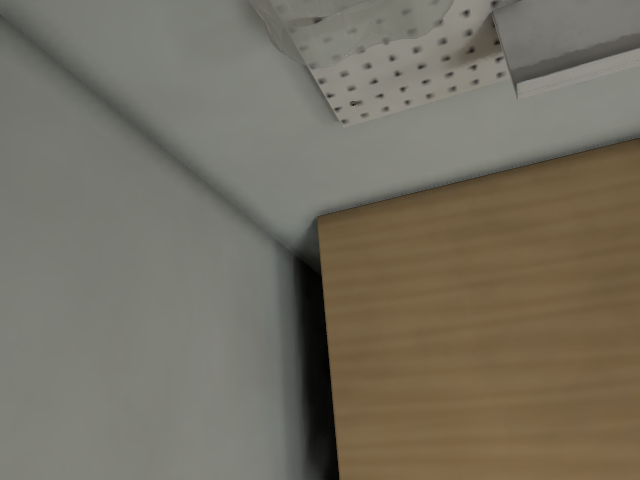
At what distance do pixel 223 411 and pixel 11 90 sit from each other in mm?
434

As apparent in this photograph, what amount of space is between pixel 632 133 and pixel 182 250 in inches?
25.25

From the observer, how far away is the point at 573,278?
0.679 m

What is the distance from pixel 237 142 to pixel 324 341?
555mm

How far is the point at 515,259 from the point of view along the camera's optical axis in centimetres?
71.6

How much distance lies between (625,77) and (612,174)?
15.9 cm

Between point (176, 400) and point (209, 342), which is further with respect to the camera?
point (209, 342)

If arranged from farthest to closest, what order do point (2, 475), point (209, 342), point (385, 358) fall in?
point (385, 358)
point (209, 342)
point (2, 475)

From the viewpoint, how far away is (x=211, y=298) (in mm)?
680

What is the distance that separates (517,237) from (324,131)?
0.321 m

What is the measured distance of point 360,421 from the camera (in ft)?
2.341

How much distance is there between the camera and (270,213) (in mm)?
844

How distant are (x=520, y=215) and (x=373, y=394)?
33.7cm

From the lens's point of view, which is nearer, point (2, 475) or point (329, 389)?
point (2, 475)

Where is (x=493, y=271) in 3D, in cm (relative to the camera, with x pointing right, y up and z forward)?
(24.9, -4.5, 72.1)

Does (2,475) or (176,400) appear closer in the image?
(2,475)

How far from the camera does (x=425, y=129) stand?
2.166 ft

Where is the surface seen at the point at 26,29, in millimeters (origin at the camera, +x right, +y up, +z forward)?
(-272, 195, 465)

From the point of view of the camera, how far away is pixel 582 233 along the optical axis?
0.696m

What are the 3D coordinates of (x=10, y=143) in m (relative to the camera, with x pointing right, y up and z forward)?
(-0.264, 0.082, 0.428)

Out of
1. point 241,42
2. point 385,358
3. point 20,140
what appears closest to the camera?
point 20,140

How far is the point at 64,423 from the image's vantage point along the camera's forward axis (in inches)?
16.49

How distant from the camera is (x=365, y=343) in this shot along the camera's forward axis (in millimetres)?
751
